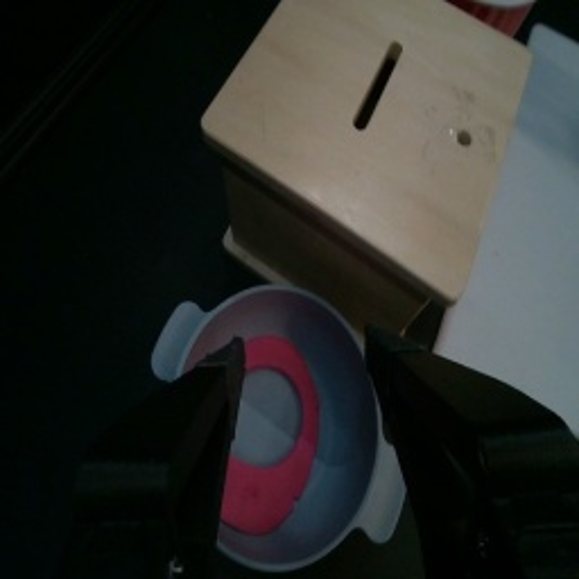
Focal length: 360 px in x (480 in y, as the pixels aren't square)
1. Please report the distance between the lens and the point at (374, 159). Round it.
~19 cm
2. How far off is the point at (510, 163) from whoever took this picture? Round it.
~31 cm
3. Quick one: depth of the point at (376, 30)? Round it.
~22 cm
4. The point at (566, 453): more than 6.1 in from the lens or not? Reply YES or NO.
NO
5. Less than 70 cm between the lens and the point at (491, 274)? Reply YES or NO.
YES
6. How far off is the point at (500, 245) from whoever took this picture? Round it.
~29 cm
